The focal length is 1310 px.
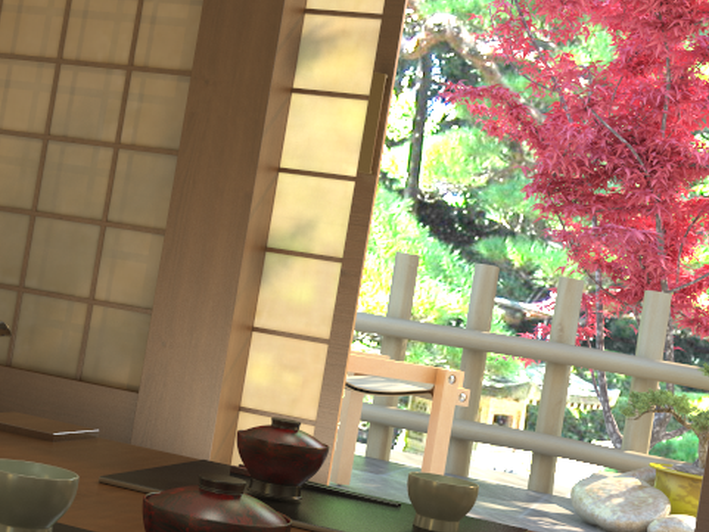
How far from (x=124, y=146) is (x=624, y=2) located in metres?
3.23

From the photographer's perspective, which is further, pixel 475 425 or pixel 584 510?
pixel 475 425

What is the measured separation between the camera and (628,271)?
264 inches

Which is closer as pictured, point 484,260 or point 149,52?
point 149,52

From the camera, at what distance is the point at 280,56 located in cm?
392

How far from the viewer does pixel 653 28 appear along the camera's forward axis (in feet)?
21.0

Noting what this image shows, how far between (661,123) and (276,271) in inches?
135

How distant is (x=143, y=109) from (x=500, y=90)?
11.5 ft

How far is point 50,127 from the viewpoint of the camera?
4.15m

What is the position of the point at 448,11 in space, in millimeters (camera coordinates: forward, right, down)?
(10059, 701, -1928)

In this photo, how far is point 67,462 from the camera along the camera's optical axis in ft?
4.67

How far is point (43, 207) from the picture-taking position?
13.6ft

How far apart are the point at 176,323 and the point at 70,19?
108 centimetres

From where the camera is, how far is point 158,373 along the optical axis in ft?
12.7

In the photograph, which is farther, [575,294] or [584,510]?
[575,294]

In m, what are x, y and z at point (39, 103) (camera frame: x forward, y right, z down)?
(4.16, -1.02, -0.53)

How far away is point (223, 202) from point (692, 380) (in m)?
3.01

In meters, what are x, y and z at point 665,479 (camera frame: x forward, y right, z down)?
(5.52, 1.26, 0.87)

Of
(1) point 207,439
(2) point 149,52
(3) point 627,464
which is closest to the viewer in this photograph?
(1) point 207,439

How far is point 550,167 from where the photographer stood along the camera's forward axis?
22.2ft

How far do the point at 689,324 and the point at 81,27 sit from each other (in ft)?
13.1

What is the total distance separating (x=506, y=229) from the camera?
9.96 meters

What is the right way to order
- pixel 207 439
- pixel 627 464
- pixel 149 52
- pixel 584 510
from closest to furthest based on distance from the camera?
pixel 207 439
pixel 149 52
pixel 584 510
pixel 627 464
